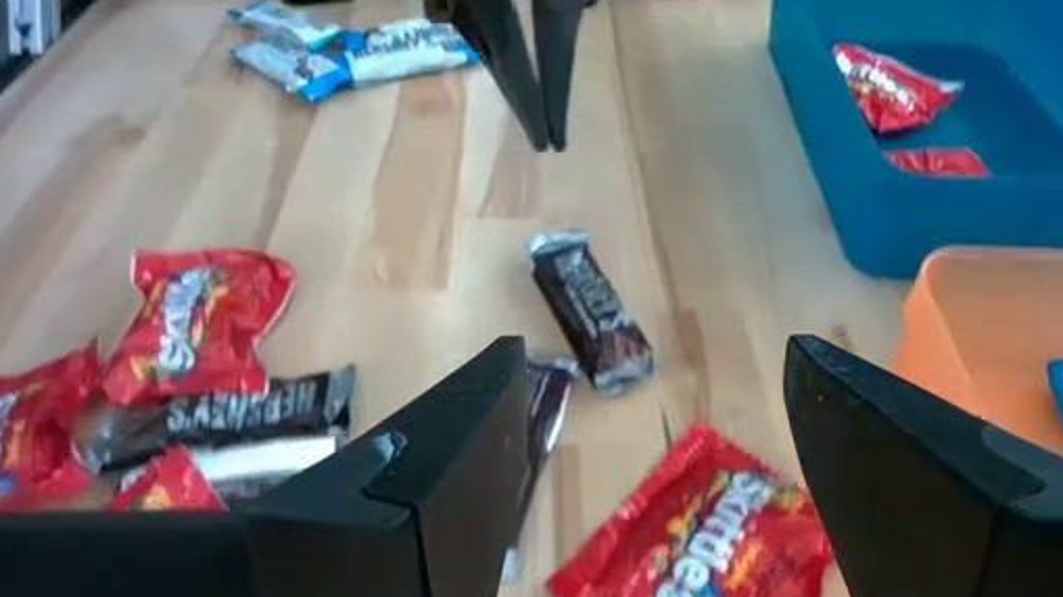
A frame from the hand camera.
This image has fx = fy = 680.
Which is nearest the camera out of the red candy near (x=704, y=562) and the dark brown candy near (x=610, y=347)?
The red candy.

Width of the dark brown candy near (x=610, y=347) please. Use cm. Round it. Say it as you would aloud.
Three centimetres.

